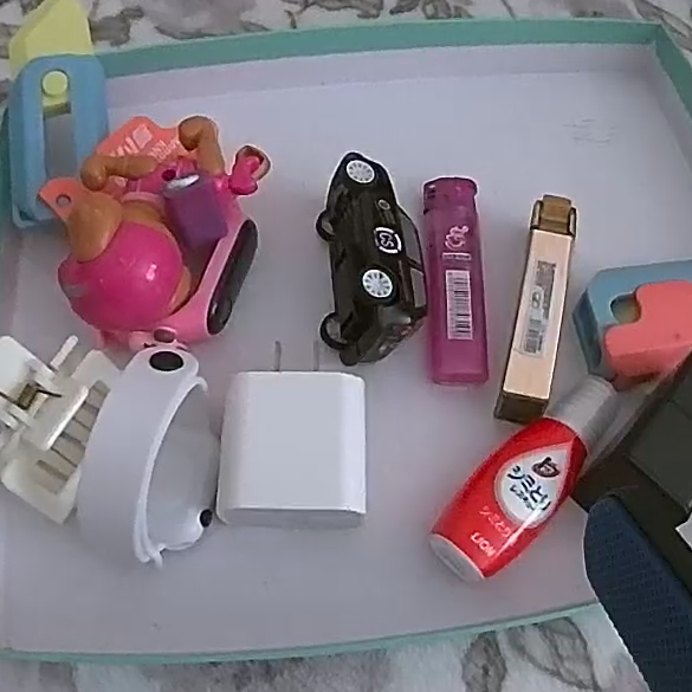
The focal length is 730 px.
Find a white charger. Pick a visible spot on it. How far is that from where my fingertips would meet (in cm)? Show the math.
Where the fingertips would meet: at (283, 476), depth ≈ 12.9 cm
White charger: at (295, 465), depth ≈ 19.9 cm
Ahead = object depth - fingertip depth = 19.9 - 12.9 = 7.0 cm
Right of the fingertips ≈ 0.4 cm
Down from the fingertips ≈ 1.7 cm
Straight-line distance = sqrt(ahead^2 + right^2 + down^2) = sqrt(7.0^2 + 0.4^2 + 1.7^2) = 7.2 cm
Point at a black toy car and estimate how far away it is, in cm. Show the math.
Position in the image: (368, 258)
Edge pixels: (370, 158), (374, 360)
Apparent span = sqrt((374 - 370)^2 + (360 - 158)^2) = 202 px
Real span ≈ 6.9 cm
Distance = focal length * real span / apparent span = 730 * 6.9 / 202 = 24.9 cm
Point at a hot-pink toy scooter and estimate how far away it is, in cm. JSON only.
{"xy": [147, 258], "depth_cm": 21.4}
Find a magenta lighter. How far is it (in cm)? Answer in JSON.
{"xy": [452, 271], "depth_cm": 24.7}
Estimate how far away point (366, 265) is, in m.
0.228
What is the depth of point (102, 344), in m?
0.251
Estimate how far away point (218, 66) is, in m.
0.302
